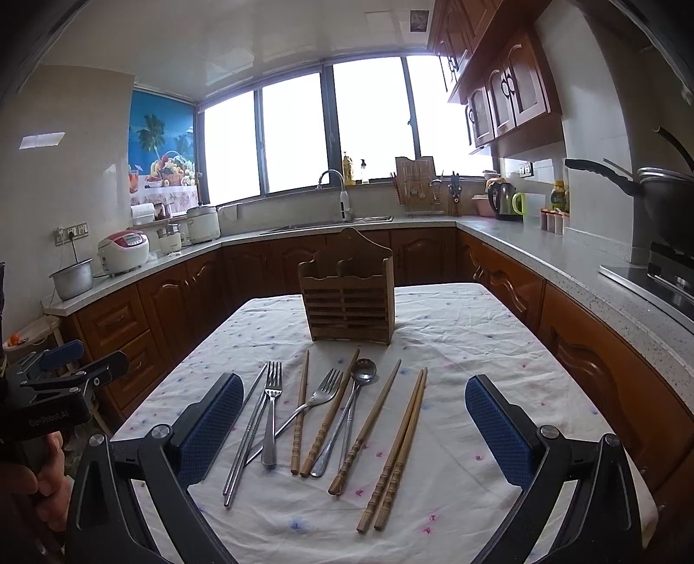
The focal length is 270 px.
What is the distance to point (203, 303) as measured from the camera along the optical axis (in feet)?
4.586

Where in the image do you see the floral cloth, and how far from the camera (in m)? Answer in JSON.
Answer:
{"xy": [456, 346], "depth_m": 0.395}

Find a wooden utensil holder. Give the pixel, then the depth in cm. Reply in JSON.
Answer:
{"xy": [348, 294], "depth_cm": 41.9}

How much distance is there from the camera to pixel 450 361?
35.8cm

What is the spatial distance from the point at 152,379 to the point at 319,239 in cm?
115.6

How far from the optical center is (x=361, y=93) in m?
1.713

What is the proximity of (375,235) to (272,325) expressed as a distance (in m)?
0.978

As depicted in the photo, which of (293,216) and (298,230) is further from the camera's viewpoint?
(293,216)

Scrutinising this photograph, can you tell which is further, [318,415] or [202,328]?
[202,328]

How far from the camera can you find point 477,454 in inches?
8.08

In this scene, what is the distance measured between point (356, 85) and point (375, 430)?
93.12 inches

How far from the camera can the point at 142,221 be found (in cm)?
138.0

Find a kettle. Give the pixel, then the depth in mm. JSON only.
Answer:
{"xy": [502, 201], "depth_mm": 1293}

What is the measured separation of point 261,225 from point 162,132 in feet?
4.283

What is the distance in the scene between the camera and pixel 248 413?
297 millimetres

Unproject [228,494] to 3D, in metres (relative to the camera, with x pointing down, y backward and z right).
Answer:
(0.184, -0.180, -0.116)

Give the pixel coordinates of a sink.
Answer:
(330, 224)

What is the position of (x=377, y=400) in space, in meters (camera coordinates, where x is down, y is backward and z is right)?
(0.124, -0.305, 0.030)

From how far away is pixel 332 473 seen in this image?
0.700 feet

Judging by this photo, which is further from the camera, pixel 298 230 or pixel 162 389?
pixel 298 230

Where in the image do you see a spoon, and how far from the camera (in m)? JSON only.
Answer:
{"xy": [361, 374], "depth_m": 0.339}

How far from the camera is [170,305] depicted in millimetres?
1136
